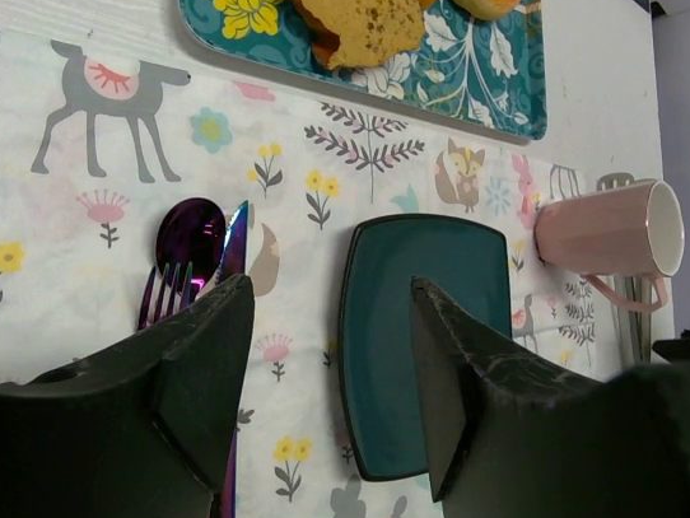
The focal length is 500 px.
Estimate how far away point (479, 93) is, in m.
0.458
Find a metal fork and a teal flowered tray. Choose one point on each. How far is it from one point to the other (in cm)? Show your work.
Metal fork: at (169, 276), depth: about 26.2 cm
Teal flowered tray: at (475, 70), depth: about 45.7 cm
Gap across the image: about 27.1 cm
Depth gap = 45.7 - 26.2 = 19.5 cm
Total distance = sqrt(gap across the image^2 + depth gap^2) = sqrt(27.1^2 + 19.5^2) = 33.4 cm
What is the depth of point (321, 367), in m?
0.330
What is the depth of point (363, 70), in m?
0.372
